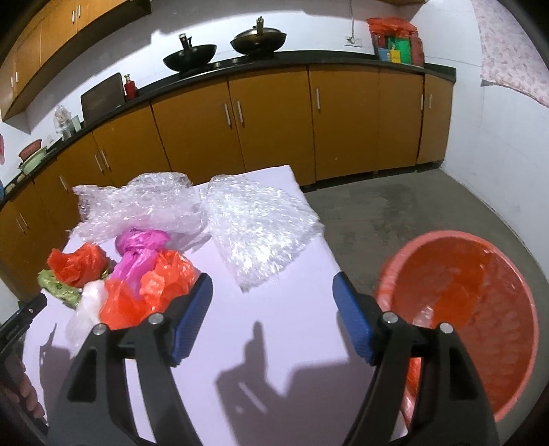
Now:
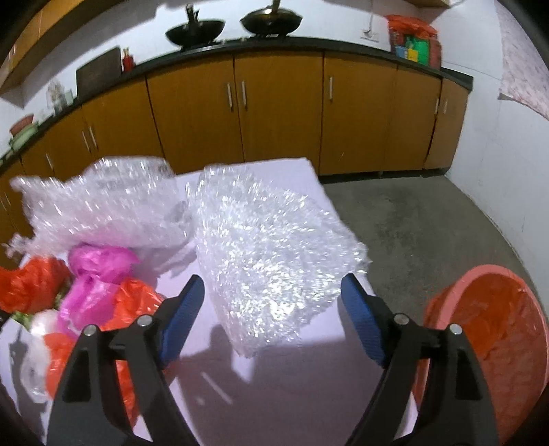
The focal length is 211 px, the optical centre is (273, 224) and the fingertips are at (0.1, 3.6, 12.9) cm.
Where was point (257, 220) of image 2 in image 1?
[248, 206]
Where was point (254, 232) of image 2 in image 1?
[245, 213]
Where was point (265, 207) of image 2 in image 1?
[253, 198]
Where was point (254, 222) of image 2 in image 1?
[245, 207]
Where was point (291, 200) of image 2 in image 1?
[271, 193]
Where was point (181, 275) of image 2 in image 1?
[200, 250]
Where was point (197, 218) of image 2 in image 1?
[210, 208]
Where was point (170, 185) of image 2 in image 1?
[189, 191]
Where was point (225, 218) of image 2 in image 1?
[228, 206]
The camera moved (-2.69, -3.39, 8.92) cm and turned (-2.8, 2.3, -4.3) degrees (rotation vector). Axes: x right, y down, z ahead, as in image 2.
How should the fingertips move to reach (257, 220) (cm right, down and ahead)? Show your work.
Same point in image 1: (248, 206)
Lens distortion: small
Corrected for the turn = (248, 206) rotated by (2.8, -2.3, 4.3) degrees = (241, 193)
Shift in y = 193 - 220 = -27 px
Pixels from centre = 193 - 224 = -31 px
Depth = (focal length * move down - pixels from centre * move ahead) / shift = (211 * (-3.39) - (-31) * 8.92) / (-27) = (-715.29 - (-276.52)) / (-27) = -438.77 / (-27) = 16.3 cm
Right of the camera = (x - centre x) * depth / focal length = (257 - 273) * 16.3 / 211 = -1.2 cm
Down from the camera = (y - centre y) * depth / focal length = (220 - 224) * 16.3 / 211 = -0.3 cm
Offset = (right, down, depth) - fingertips = (-1.2, -0.3, 16.3) - (0.1, 3.6, 12.9) = (-1.3, -3.9, 3.4) cm
Between the fingers? no
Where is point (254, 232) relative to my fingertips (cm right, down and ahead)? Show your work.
Same point in image 1: (245, 213)
Lens distortion: small
Corrected for the turn = (245, 213) rotated by (2.8, -2.3, 4.3) degrees = (238, 200)
Shift in y = 200 - 232 = -32 px
Pixels from centre = 200 - 224 = -24 px
Depth = (focal length * move down - pixels from centre * move ahead) / shift = (211 * (-3.39) - (-24) * 8.92) / (-32) = (-715.29 - (-214.08)) / (-32) = -501.21 / (-32) = 15.7 cm
Right of the camera = (x - centre x) * depth / focal length = (254 - 273) * 15.7 / 211 = -1.4 cm
Down from the camera = (y - centre y) * depth / focal length = (232 - 224) * 15.7 / 211 = 0.6 cm
Offset = (right, down, depth) - fingertips = (-1.4, 0.6, 15.7) - (0.1, 3.6, 12.9) = (-1.5, -3.0, 2.8) cm
Between the fingers? no
